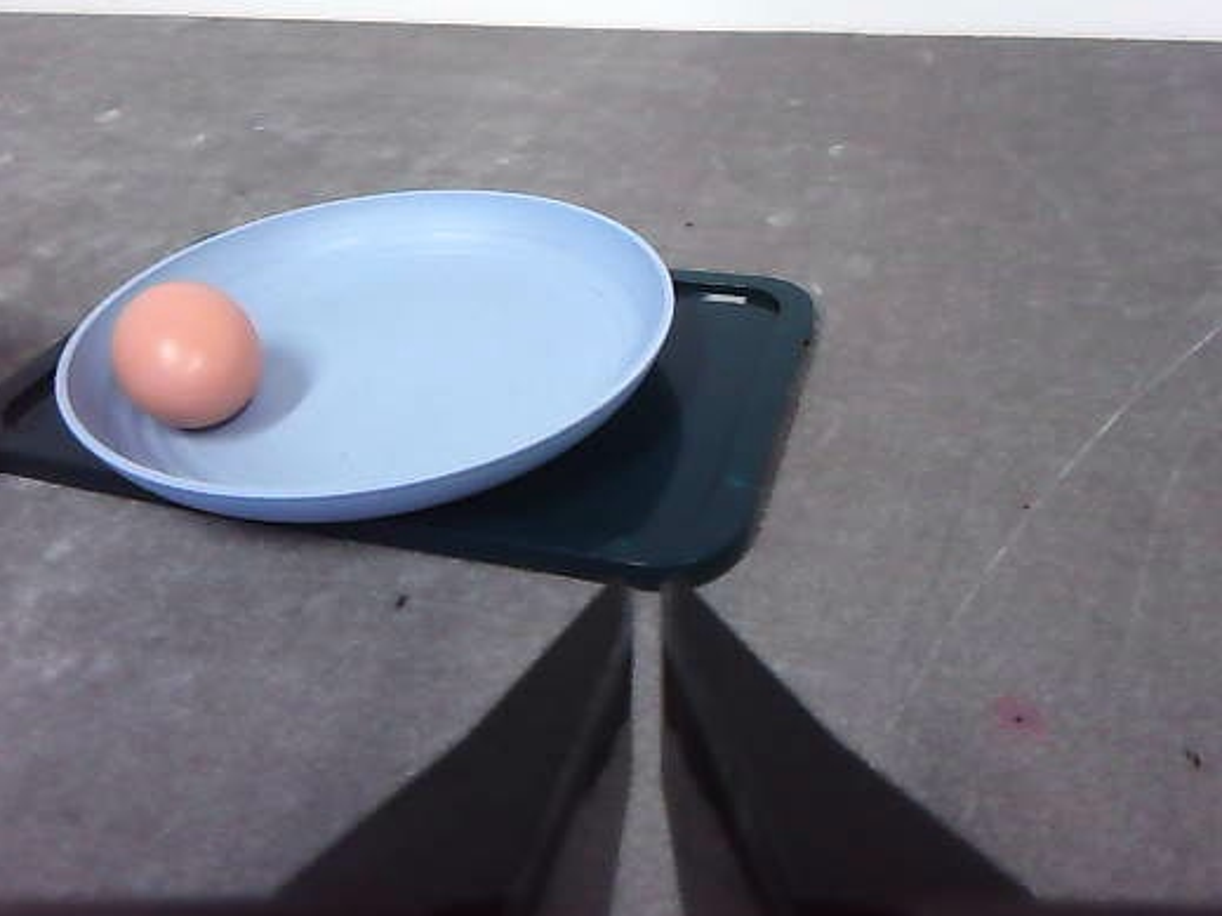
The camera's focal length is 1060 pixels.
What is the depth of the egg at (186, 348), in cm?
34.6
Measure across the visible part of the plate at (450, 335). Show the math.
True size ≈ 18.7 cm
Opposite edges: (61, 414), (672, 300)
Size in pixels = sqrt((672 - 61)^2 + (414 - 300)^2) = 622 px
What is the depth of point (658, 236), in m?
0.462
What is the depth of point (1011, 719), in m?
0.248
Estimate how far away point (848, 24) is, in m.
0.686
